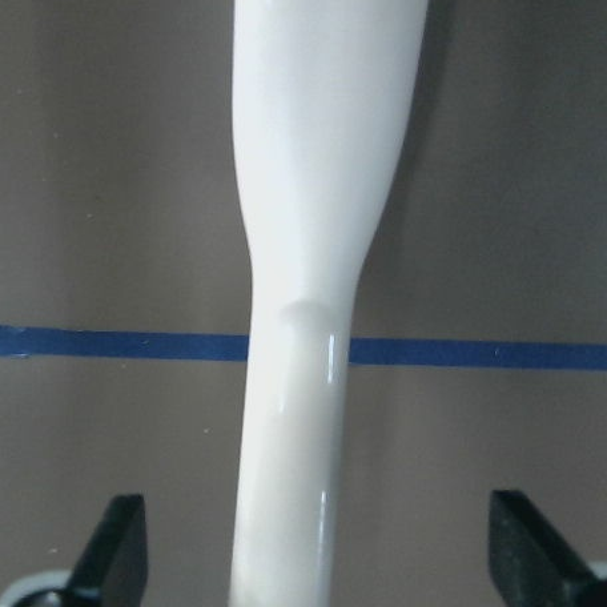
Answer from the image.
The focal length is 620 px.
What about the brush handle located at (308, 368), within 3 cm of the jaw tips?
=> Nope.
